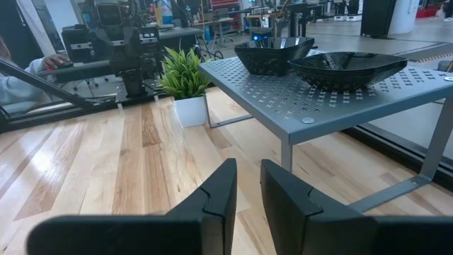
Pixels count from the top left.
how much left or right till im lined up with the white pot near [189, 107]
Measure in centimeters. A rough figure will do. -> left 9 centimetres
I need to know whether the plant is less than 80 centimetres from the hand's fingertips. (yes/no) -> yes
